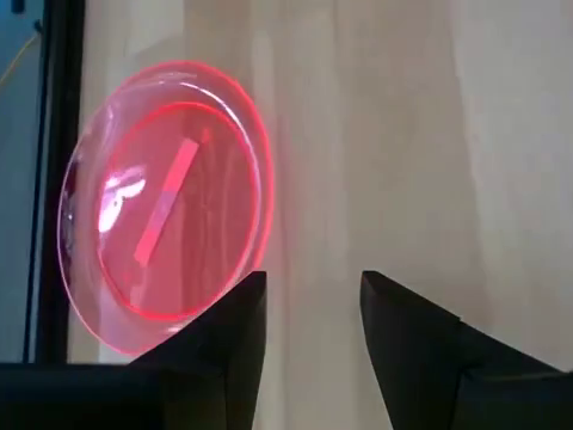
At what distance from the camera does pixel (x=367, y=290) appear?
I'd say 0.099 meters.
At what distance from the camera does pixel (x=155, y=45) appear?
I'd say 0.239 meters.
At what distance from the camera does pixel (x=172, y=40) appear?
I'd say 0.232 meters.
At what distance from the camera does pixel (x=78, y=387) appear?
I'd say 0.034 meters.
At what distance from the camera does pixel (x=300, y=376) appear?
I'd say 0.166 meters.
